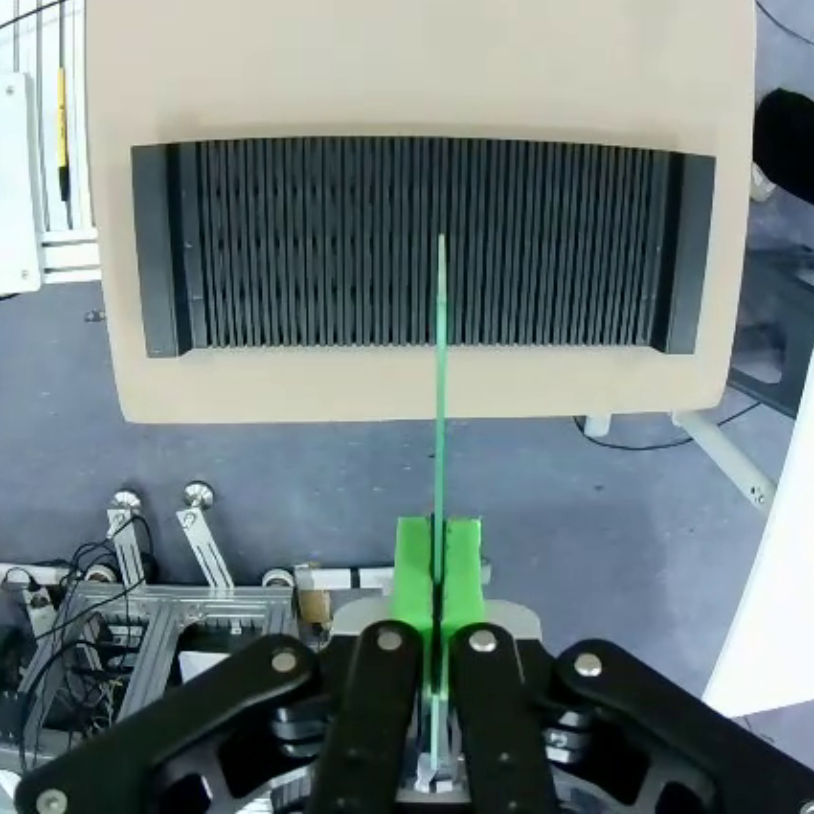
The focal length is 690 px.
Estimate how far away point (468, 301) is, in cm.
59.0
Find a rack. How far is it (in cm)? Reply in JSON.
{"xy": [293, 240], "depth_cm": 56.0}
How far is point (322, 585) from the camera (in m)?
1.76
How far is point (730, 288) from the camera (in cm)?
62.3
